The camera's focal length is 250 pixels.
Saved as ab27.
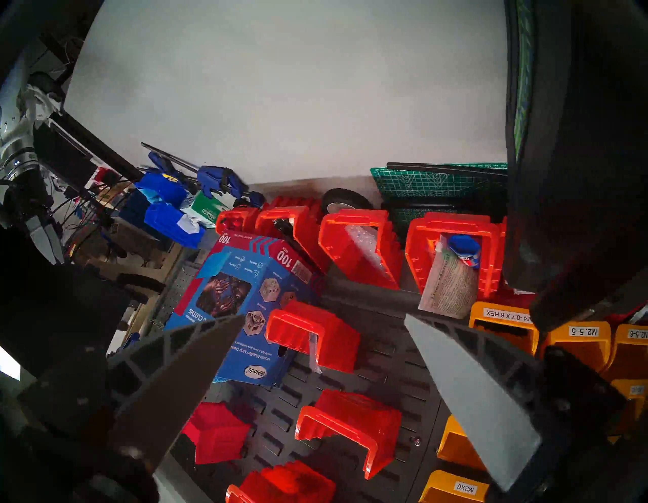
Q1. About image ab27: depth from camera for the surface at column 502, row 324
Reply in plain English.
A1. I'd estimate 30.1 cm.

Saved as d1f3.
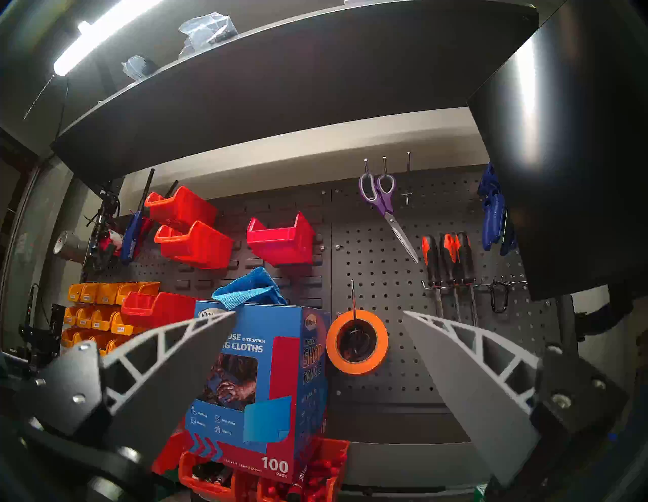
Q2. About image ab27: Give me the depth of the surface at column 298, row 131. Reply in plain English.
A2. I'd say 39.5 cm.

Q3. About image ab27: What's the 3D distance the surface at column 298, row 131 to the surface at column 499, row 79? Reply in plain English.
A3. roughly 29.0 cm

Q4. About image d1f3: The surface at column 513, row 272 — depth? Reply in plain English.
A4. The depth is 45.0 cm.

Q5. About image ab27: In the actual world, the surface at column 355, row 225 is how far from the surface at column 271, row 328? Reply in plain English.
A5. Roughly 20.9 cm.

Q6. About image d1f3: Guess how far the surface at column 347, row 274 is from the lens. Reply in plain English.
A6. I'd say 53.9 cm.

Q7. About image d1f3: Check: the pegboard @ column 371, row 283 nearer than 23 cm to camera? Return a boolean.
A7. False

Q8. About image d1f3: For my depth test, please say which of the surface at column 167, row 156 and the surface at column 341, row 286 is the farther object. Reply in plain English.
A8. The farther one is the surface at column 167, row 156.

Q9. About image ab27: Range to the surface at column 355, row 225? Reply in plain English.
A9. I'd say 38.8 cm.

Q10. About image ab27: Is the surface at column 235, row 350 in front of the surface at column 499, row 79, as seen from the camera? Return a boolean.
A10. False

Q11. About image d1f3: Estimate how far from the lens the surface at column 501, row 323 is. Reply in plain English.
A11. 42.5 cm or so.

